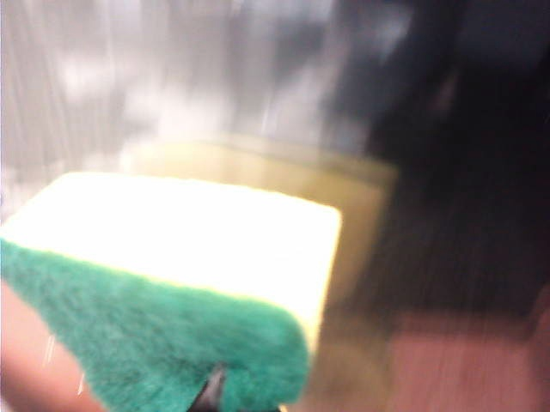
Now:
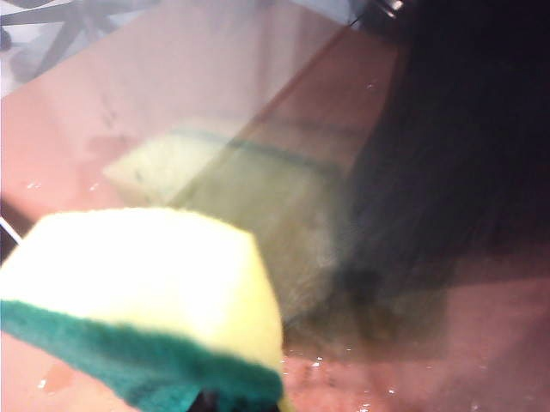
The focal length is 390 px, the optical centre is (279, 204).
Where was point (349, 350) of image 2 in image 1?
out of view
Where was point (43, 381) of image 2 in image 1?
out of view
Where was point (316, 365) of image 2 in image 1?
out of view
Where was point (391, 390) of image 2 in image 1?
out of view
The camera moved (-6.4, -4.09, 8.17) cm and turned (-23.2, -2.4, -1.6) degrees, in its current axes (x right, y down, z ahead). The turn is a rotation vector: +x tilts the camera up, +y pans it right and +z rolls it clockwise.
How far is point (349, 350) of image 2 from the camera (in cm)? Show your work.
In image 1: out of view, so can't triangulate
Depth ≈ 31.6 cm
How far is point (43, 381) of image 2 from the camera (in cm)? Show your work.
In image 1: out of view, so can't triangulate
Depth ≈ 27.7 cm
